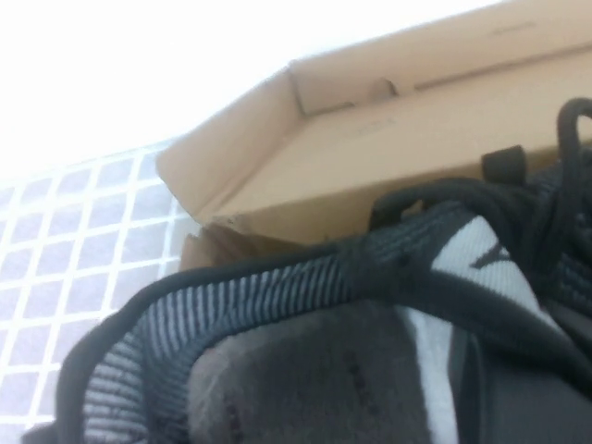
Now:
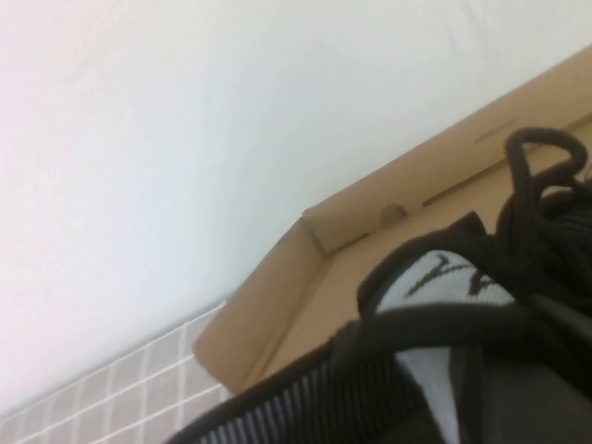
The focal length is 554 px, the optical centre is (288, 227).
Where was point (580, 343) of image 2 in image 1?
on the gripper
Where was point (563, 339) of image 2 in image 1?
on the gripper
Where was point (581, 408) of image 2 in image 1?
on the gripper
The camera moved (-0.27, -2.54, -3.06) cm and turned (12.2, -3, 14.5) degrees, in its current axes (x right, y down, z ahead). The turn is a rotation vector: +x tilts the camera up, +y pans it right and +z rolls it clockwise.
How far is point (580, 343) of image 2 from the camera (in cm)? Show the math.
In image 1: it moves with the camera, so can't triangulate
Estimated depth ~ 9.3 cm
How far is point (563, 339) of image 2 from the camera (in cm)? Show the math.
In image 1: it moves with the camera, so can't triangulate
Estimated depth ~ 9.5 cm
